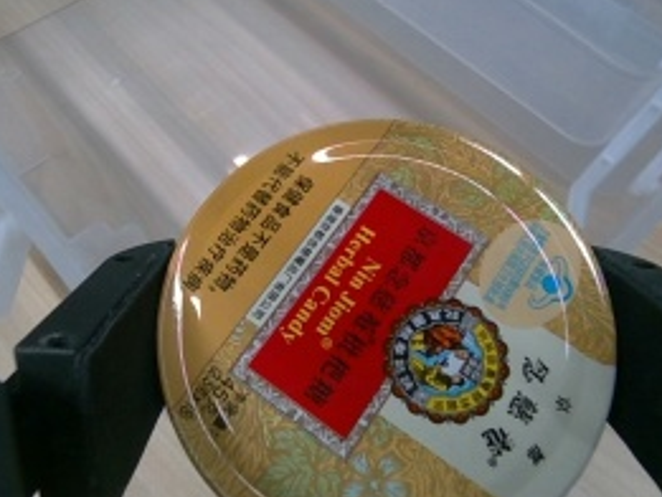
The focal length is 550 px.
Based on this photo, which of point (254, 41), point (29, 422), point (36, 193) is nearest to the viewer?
point (29, 422)

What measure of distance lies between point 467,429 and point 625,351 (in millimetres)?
28

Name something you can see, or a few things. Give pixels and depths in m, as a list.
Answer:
- candy tin (386, 333): 0.073 m

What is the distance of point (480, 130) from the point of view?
292 millimetres

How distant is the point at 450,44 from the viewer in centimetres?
31.9

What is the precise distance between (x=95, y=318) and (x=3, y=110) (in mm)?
275

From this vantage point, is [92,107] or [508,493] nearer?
[508,493]

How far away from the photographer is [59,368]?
0.060 metres

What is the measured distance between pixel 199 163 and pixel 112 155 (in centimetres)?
4.4

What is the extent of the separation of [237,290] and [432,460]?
0.033 meters

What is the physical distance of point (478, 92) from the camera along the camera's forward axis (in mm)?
304

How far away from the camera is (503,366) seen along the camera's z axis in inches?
2.82

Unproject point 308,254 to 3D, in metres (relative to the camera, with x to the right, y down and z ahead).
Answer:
(-0.003, 0.001, 0.077)

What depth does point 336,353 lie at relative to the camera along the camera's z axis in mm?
73

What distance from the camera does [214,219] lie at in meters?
0.079

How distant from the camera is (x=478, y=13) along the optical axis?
33.1 cm

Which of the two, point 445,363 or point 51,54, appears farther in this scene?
point 51,54

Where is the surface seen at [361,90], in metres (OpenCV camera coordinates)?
(0.017, -0.087, 0.301)
